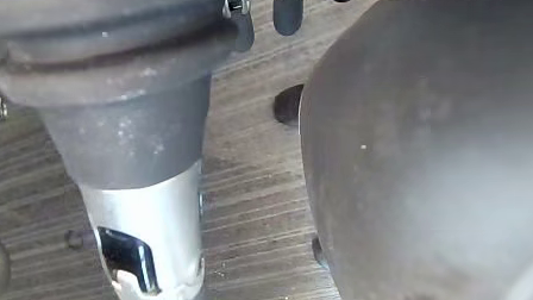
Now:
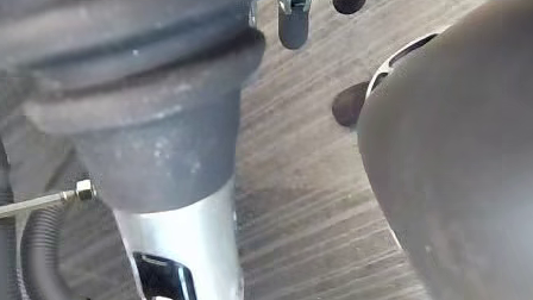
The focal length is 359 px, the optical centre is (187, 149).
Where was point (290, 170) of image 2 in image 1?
[221, 142]
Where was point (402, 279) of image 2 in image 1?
[300, 257]
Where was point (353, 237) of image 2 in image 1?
[266, 214]
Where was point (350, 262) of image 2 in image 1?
[257, 236]
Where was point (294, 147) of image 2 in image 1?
[231, 118]
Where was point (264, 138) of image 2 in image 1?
hidden
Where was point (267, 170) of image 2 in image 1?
hidden
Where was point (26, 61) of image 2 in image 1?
on the gripper
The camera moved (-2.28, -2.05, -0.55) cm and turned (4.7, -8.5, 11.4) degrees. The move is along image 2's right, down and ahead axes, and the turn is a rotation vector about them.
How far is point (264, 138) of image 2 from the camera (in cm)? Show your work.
Same point in image 1: hidden, so can't triangulate
Estimated depth ~ 61.4 cm
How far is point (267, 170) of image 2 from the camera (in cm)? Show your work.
Same point in image 1: hidden, so can't triangulate
Estimated depth ~ 61.7 cm
